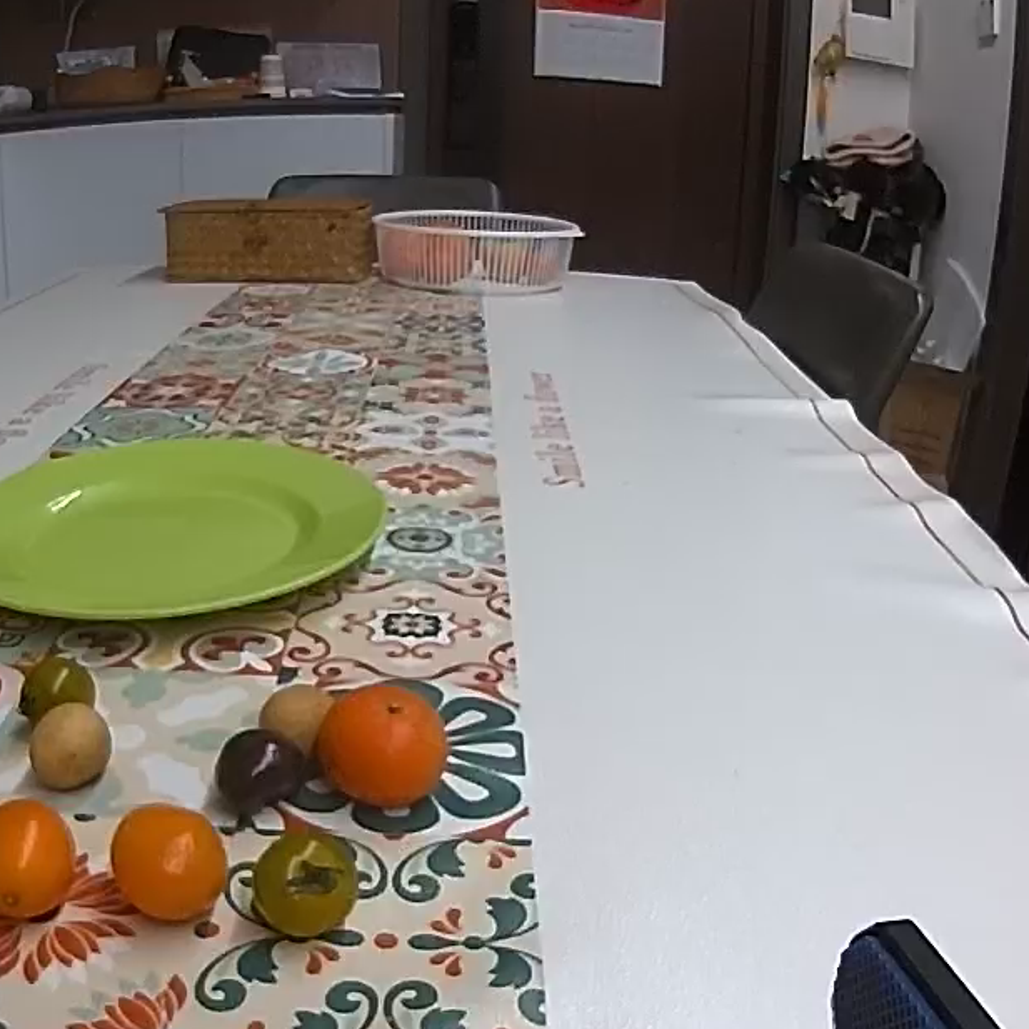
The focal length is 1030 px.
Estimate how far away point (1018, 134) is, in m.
1.610
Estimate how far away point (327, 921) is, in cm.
26.5
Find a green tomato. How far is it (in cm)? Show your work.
Position in the image: (301, 884)
Endpoints: (304, 829), (304, 938)
Size in the image = 938 - 829 = 109 px
Actual size ≈ 2.9 cm
Distance from the camera = focal length · actual size / size in the image = 1030 · 2.9 / 109 = 27.4 cm
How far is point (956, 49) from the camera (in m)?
1.807
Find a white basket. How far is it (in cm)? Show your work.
Position in the image: (449, 252)
Endpoints: (376, 252), (571, 252)
Size in the image = 571 - 376 = 195 px
Actual size ≈ 23.8 cm
Distance from the camera = focal length · actual size / size in the image = 1030 · 23.8 / 195 = 125.7 cm
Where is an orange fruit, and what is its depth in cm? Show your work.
Position in the image: (376, 741)
Endpoints: (316, 746), (446, 746)
Size in the image = 446 - 316 = 130 px
Actual size ≈ 4.0 cm
Distance from the camera = focal length · actual size / size in the image = 1030 · 4.0 / 130 = 31.7 cm
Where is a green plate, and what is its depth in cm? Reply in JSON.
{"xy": [180, 522], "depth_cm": 51.1}
